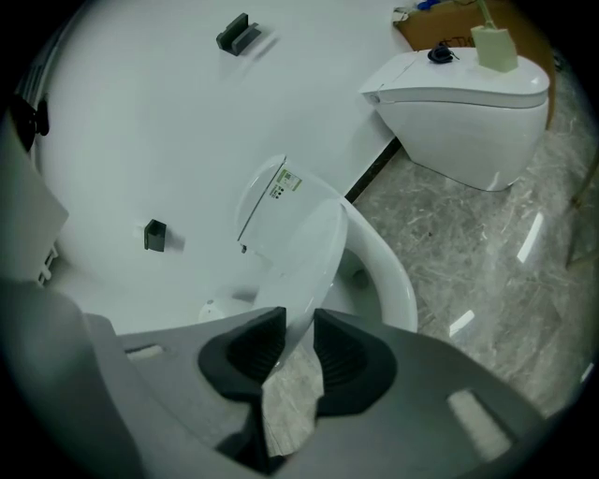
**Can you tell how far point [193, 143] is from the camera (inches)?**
19.8 inches

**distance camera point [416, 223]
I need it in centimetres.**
57.5 centimetres

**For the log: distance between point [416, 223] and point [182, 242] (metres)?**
1.386 metres

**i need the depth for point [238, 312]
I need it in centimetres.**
93.7 centimetres

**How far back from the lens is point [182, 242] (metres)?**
0.798 metres

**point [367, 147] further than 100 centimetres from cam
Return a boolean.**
false

